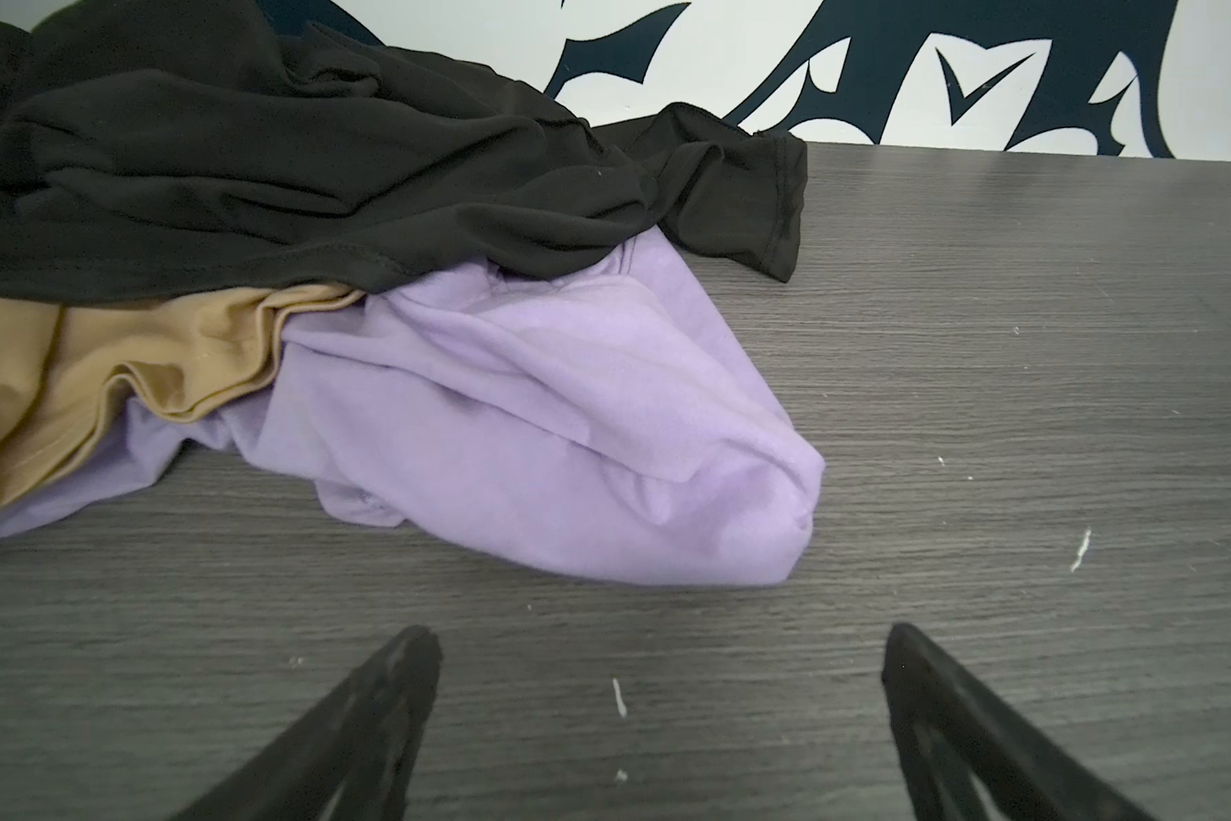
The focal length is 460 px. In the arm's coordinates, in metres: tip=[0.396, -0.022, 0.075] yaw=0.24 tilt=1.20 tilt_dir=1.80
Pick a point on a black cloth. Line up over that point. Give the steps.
Black cloth: pixel (202, 152)
Spot straight below the gripper: (639, 717)
Error right in the image ≈ -0.166 m
Error up in the image ≈ 0.148 m
Image right, in the arm's axes = (cos(yaw), sin(yaw)) = (cos(0.24), sin(0.24)) = (0.971, 0.238)
Image up, in the arm's axes = (-sin(yaw), cos(yaw)) = (-0.238, 0.971)
Move = error right × image right + error up × image up = -0.166 × (0.971, 0.238) + 0.148 × (-0.238, 0.971) = (-0.196, 0.104) m
New position = tip + move = (0.396, -0.022) + (-0.196, 0.104) = (0.200, 0.082) m
Length of the move = √((-0.196)² + 0.104²) = 0.222 m
Lined up already (within 0.02 m)? 0.222 ≥ 0.02, so no
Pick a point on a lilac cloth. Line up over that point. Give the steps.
Lilac cloth: pixel (562, 420)
Spot straight below the gripper: (639, 717)
Error right in the image ≈ -0.030 m
Error up in the image ≈ 0.076 m
Image right, in the arm's axes = (cos(yaw), sin(yaw)) = (cos(0.24), sin(0.24)) = (0.971, 0.238)
Image up, in the arm's axes = (-sin(yaw), cos(yaw)) = (-0.238, 0.971)
Move = error right × image right + error up × image up = -0.030 × (0.971, 0.238) + 0.076 × (-0.238, 0.971) = (-0.047, 0.067) m
New position = tip + move = (0.396, -0.022) + (-0.047, 0.067) = (0.349, 0.045) m
Length of the move = √((-0.047)² + 0.067²) = 0.082 m
Lined up already (within 0.02 m)? 0.082 ≥ 0.02, so no
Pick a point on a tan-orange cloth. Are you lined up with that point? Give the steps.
Tan-orange cloth: pixel (193, 352)
Spot straight below the gripper: (639, 717)
Error right in the image ≈ -0.154 m
Error up in the image ≈ 0.088 m
Image right, in the arm's axes = (cos(yaw), sin(yaw)) = (cos(0.24), sin(0.24)) = (0.971, 0.238)
Image up, in the arm's axes = (-sin(yaw), cos(yaw)) = (-0.238, 0.971)
Move = error right × image right + error up × image up = -0.154 × (0.971, 0.238) + 0.088 × (-0.238, 0.971) = (-0.170, 0.049) m
New position = tip + move = (0.396, -0.022) + (-0.170, 0.049) = (0.226, 0.027) m
Length of the move = √((-0.170)² + 0.049²) = 0.177 m
Lined up (within 0.02 m)? 0.177 ≥ 0.02, so no
